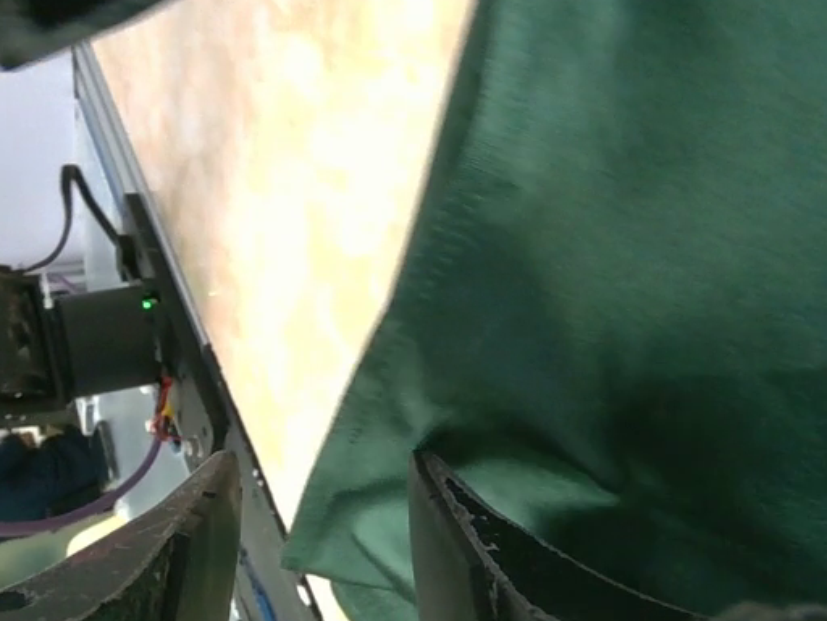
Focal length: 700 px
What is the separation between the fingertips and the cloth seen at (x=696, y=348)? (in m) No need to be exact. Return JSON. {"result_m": 0.08}
